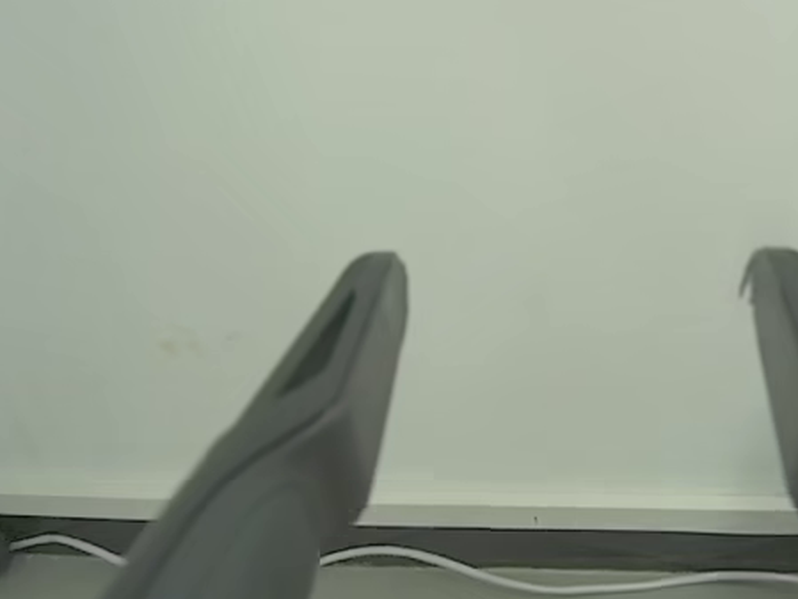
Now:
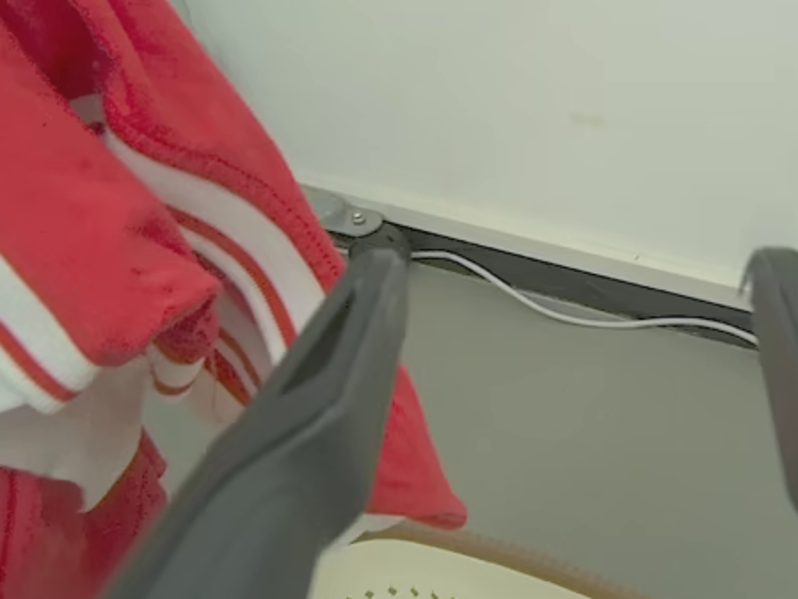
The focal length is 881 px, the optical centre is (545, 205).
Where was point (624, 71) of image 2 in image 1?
[199, 288]
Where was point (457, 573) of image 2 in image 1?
out of view
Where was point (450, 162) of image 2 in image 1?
[34, 427]
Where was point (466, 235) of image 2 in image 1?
[77, 510]
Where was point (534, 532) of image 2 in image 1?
out of view
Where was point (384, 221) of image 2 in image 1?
out of view
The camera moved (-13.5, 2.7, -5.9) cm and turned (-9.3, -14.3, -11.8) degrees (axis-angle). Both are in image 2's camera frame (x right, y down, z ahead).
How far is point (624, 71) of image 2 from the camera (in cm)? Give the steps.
Same point in image 1: (199, 288)
Lens distortion: small
Without the rotation = (199, 288) rotated by (9.3, 14.3, 11.8) degrees = (438, 98)
Parallax in x = 438 - 624 = -186 px
Pixels from centre = 438 - 545 = -107 px
Depth = (focal length · move right - pixels from centre · move ahead) / parallax = (881 · (-13.5) - (-107) · (-5.9)) / (-186) = (-11893.5 - 631.3) / (-186) = -12524.8 / (-186) = 67.3 cm
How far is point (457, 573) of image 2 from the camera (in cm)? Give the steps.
Same point in image 1: out of view, so can't triangulate
Depth by eye ≈ 46.3 cm
